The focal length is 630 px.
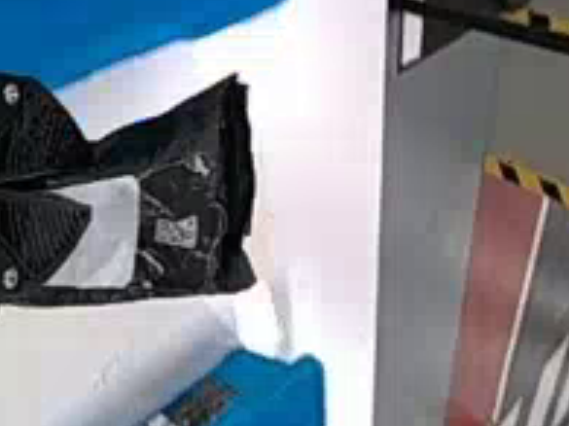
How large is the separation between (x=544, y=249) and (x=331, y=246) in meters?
3.869

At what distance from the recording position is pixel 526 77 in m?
2.450

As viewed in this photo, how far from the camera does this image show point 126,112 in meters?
0.385

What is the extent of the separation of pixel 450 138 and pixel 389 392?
4.417ft

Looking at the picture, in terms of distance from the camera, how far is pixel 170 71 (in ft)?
1.296

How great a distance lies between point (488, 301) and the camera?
12.102 ft

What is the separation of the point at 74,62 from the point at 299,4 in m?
0.225

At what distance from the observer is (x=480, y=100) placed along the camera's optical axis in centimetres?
253.0

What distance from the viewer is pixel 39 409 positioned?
1.422ft

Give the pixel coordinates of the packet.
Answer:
(179, 211)

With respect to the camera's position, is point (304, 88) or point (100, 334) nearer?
point (100, 334)

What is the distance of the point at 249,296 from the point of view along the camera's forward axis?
0.556 metres

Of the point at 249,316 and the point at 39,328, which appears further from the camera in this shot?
the point at 249,316

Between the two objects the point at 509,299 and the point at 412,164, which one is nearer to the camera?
the point at 412,164

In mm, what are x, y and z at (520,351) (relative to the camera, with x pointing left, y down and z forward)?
(-1762, 1032, 4744)

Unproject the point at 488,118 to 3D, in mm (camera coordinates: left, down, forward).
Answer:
(-866, -405, 2661)

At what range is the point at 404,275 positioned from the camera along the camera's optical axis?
106.05 inches

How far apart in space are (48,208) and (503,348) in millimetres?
4564
